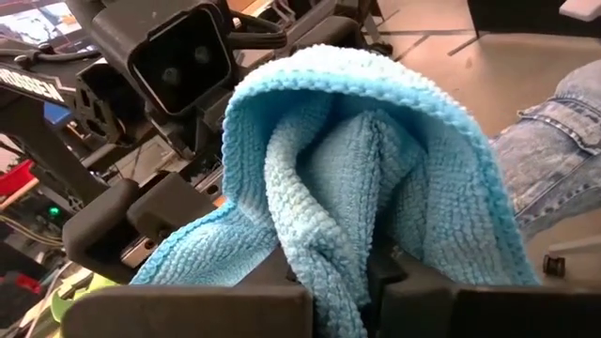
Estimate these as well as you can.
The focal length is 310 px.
Query: What's the camera's distance to pixel (482, 98), in centimeters? Number only.
Result: 162.4
Query: Quick sanity check: pixel (388, 140) more than 6 cm out from the camera?
Result: yes
Query: Of the two, pixel (172, 52) and pixel (130, 106), which is closest to the camera?
Result: pixel (172, 52)
Query: How far is pixel (118, 104) to pixel (482, 98), in centimeters? Number only.
Result: 181.3
Query: closest to cam between pixel (325, 148) and pixel (473, 47)?
Result: pixel (325, 148)
Query: How far is pixel (130, 106) away from pixel (325, 148), in centimeters? Number only.
Result: 21.1
Query: Looking at this photo, what's the depth of pixel (118, 104), in centimeters? Number only.
Result: 22.8
